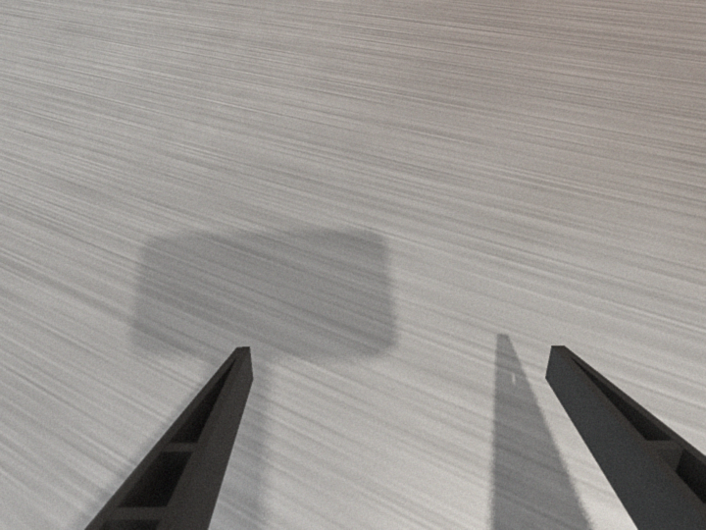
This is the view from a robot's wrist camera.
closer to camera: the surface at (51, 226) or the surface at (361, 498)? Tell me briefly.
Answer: I'd say the surface at (361, 498).
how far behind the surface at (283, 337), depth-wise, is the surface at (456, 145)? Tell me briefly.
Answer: It's 2.2 cm deeper.
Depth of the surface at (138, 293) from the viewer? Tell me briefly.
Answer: Approximately 13.7 cm.
